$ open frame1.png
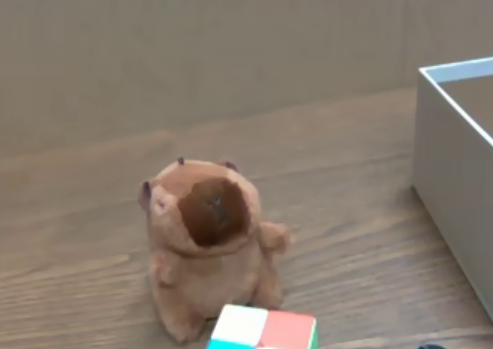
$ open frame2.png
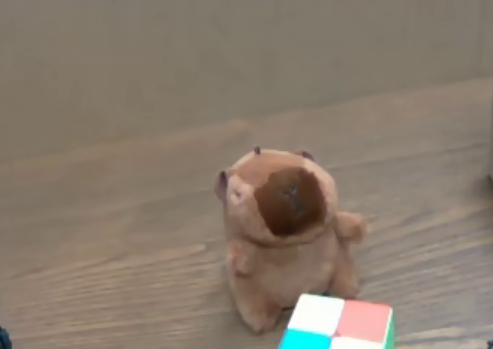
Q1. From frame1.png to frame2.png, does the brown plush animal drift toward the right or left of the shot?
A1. right

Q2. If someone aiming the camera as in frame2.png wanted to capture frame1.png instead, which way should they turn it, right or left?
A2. right

